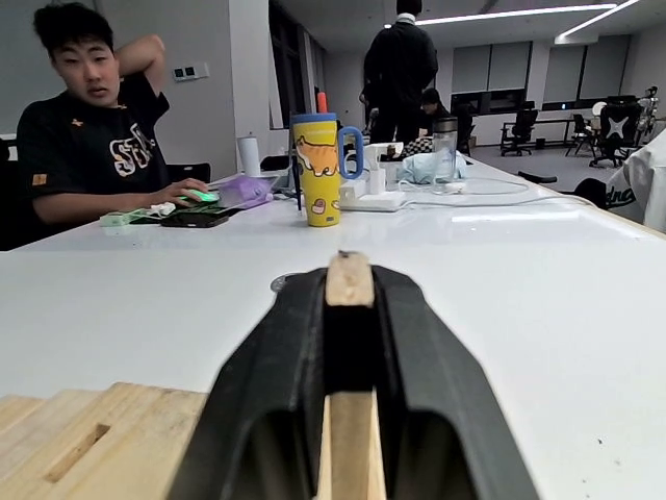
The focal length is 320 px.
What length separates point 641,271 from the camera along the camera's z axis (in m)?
0.353

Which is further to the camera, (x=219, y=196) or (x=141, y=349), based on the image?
(x=219, y=196)

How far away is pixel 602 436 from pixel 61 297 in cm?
51.1

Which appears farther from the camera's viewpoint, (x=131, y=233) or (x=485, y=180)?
(x=485, y=180)

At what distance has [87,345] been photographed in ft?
0.914

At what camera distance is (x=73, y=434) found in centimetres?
16.6

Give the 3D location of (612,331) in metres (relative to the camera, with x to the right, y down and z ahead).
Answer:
(0.226, 0.055, 0.260)

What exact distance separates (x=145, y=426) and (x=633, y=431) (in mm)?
272

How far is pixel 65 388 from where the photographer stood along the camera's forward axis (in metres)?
0.232

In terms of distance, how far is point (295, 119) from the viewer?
554mm

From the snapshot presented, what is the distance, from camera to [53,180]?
845mm

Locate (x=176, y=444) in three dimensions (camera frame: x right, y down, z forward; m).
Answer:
(-0.081, 0.089, 0.158)

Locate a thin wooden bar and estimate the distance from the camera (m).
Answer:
(353, 438), 0.087 m

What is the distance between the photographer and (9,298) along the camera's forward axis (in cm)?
37.1

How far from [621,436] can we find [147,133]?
4.273 feet

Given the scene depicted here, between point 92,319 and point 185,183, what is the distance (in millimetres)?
675

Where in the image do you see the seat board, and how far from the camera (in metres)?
(93, 427), 0.170 metres

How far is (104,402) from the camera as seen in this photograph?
0.187 m

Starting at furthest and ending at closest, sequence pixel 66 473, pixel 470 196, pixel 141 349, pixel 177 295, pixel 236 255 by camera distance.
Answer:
pixel 470 196 → pixel 236 255 → pixel 177 295 → pixel 141 349 → pixel 66 473
